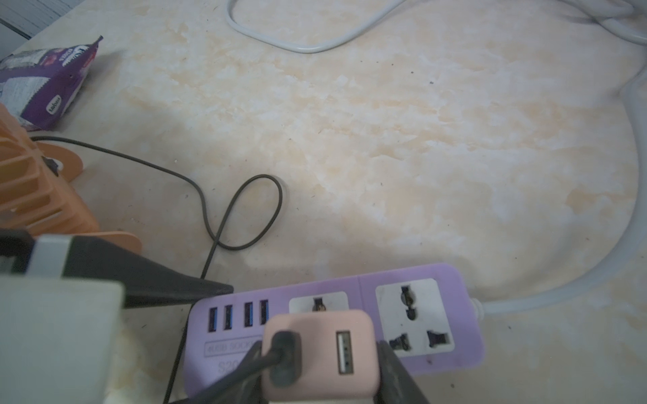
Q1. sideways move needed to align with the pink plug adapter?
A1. Right by 0.6 cm.

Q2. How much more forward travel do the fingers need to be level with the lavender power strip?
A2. 1.3 cm.

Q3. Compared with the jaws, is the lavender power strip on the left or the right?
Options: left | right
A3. left

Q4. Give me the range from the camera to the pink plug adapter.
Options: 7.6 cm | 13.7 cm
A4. 7.6 cm

